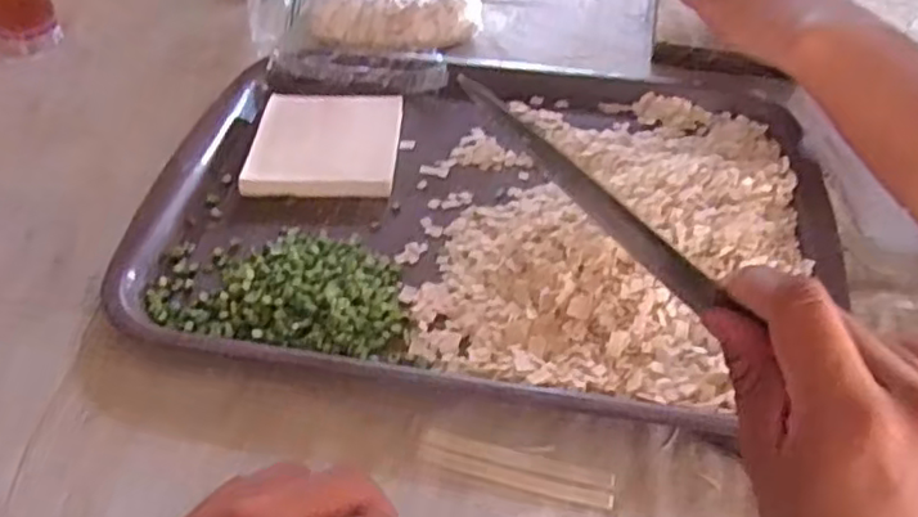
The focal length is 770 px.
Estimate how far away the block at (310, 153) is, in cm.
53.5
